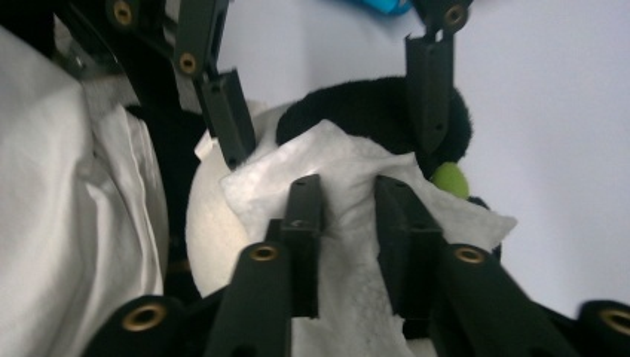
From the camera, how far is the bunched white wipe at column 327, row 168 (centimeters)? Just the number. 9.6
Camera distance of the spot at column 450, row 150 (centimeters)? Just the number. 12.3
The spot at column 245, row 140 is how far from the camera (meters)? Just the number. 0.120
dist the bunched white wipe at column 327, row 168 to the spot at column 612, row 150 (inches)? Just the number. 10.9
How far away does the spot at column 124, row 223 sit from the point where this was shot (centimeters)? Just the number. 28.5
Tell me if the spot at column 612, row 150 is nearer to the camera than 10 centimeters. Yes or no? no
